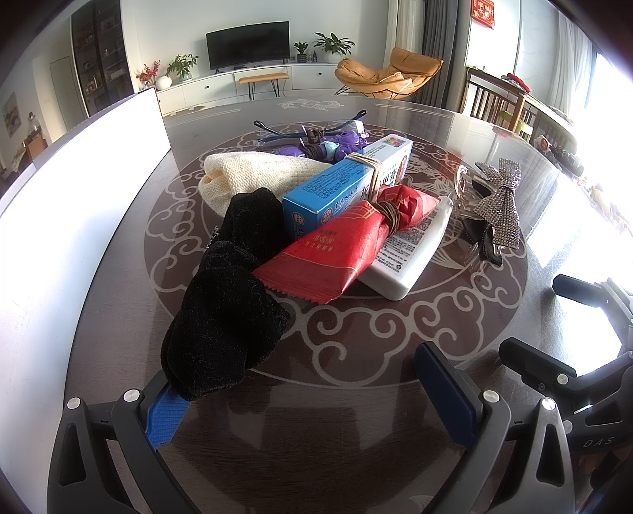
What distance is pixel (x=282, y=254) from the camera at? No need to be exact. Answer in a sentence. From where the picture was taken, pixel (x=282, y=254) is about 0.10 m away.
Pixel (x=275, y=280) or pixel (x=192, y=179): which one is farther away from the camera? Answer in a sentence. Of the two, pixel (x=275, y=280) and pixel (x=192, y=179), the farther is pixel (x=192, y=179).
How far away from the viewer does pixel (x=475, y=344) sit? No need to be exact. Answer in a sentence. The distance from the camera to pixel (x=475, y=344) comes out to 0.12 m.
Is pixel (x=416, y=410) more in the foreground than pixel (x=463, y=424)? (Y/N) N
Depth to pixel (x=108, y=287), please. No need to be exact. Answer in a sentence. Pixel (x=108, y=287) appears at a camera distance of 0.14 m.
